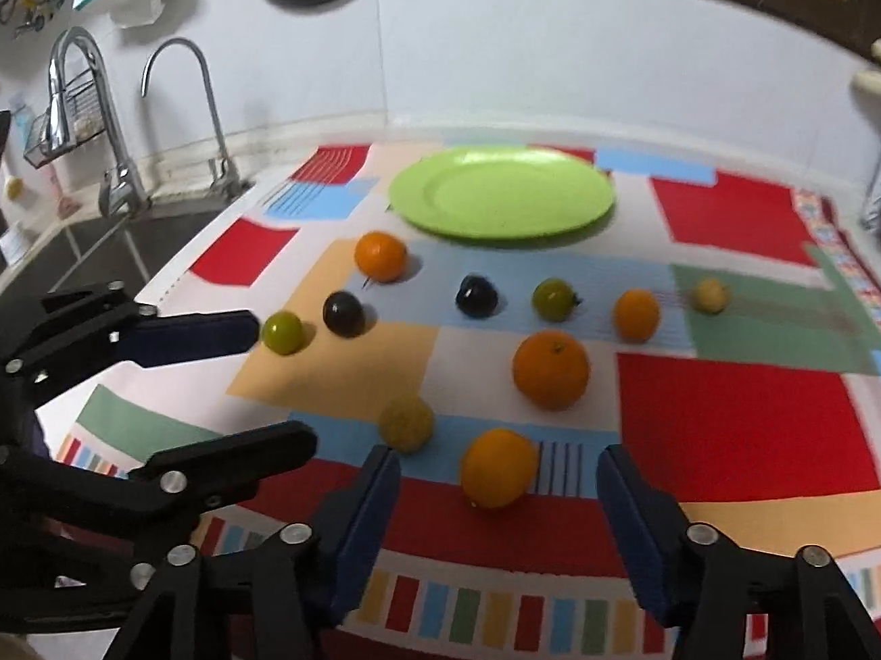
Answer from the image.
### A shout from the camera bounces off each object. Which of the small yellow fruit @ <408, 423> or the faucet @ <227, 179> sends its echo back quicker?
The small yellow fruit

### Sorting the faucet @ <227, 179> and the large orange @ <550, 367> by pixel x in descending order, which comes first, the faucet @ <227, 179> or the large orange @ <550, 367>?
The large orange

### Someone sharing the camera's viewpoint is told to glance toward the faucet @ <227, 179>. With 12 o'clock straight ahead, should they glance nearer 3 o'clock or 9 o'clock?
9 o'clock

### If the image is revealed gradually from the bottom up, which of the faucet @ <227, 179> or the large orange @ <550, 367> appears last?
The faucet

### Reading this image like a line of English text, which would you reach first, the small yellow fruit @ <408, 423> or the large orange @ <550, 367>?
The small yellow fruit

